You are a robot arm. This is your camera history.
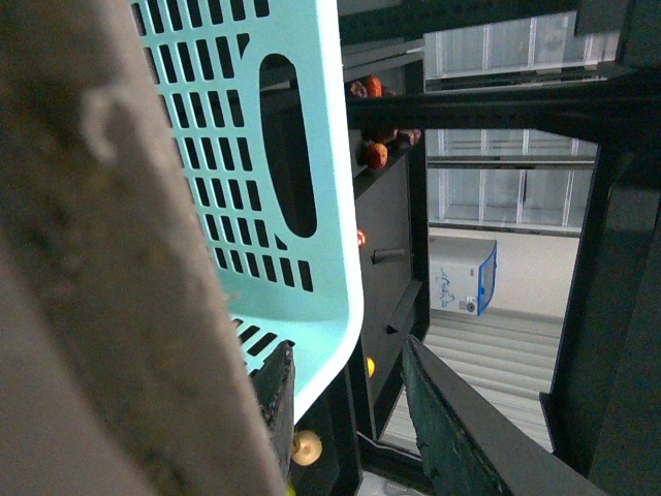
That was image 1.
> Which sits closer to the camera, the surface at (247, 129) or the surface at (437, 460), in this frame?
the surface at (437, 460)
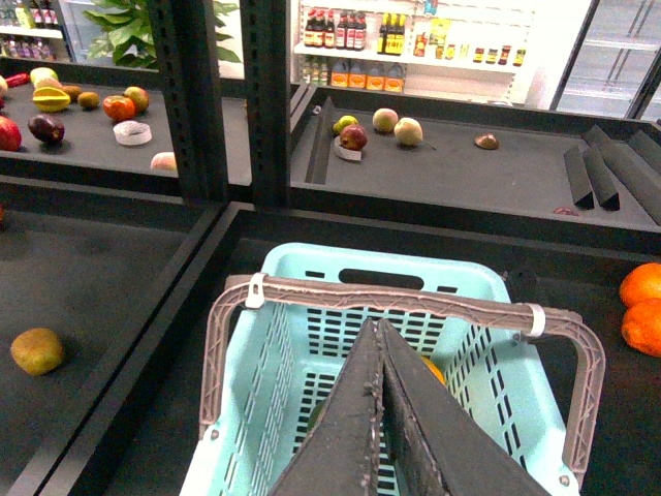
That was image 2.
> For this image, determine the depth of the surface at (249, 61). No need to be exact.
approximately 27 in
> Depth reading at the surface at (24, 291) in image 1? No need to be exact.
approximately 2 in
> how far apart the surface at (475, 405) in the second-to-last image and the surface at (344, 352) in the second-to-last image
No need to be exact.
approximately 8 in
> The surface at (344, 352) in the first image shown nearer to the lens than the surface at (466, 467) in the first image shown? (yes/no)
no
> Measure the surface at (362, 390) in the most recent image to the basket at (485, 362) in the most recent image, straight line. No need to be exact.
approximately 17 in
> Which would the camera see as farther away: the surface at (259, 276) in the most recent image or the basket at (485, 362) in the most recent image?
the basket at (485, 362) in the most recent image
